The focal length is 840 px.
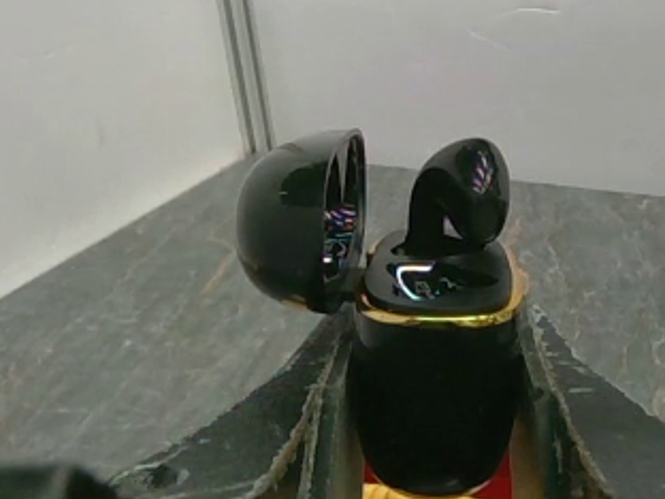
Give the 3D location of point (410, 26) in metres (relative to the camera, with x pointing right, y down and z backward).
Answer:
(0.083, -0.237, -0.878)

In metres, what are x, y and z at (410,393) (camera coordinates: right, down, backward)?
(0.011, 0.019, -0.112)

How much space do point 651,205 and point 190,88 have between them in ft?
1.701

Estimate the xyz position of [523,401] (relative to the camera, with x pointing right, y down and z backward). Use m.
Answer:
(0.027, 0.021, -0.116)

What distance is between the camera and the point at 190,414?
568mm

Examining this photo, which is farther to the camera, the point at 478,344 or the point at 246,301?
the point at 246,301

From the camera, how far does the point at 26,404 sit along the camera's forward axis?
23.94 inches

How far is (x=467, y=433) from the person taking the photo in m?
0.113

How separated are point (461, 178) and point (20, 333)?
63.0 centimetres

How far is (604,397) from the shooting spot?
0.098 m

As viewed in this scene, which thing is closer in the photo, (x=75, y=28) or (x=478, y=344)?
(x=478, y=344)

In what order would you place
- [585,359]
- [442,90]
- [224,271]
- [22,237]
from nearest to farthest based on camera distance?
[585,359] → [224,271] → [22,237] → [442,90]

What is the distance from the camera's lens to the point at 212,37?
3.199ft

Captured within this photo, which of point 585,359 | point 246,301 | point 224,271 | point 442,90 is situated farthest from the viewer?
point 442,90

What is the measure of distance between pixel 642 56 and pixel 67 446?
0.587 meters

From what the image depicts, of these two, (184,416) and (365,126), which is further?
(365,126)

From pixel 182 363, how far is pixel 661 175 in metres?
0.490

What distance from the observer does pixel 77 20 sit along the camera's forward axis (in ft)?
2.699

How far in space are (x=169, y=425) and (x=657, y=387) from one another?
31.4cm

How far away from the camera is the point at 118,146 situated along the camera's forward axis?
0.887 meters

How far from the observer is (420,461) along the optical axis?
0.377ft

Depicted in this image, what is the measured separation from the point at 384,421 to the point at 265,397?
2.1cm

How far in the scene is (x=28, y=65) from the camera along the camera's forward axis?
2.584 ft
